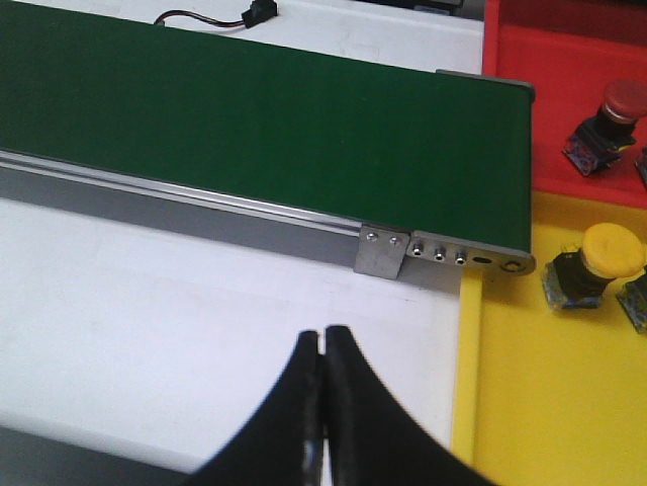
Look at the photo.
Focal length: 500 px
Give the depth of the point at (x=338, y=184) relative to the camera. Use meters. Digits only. 0.343
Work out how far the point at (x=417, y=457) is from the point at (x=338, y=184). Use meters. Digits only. 0.284
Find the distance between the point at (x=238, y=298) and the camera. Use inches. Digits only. 14.8
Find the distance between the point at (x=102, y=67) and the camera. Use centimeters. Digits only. 39.4
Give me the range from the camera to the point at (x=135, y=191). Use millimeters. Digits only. 351
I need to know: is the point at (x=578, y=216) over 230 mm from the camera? yes
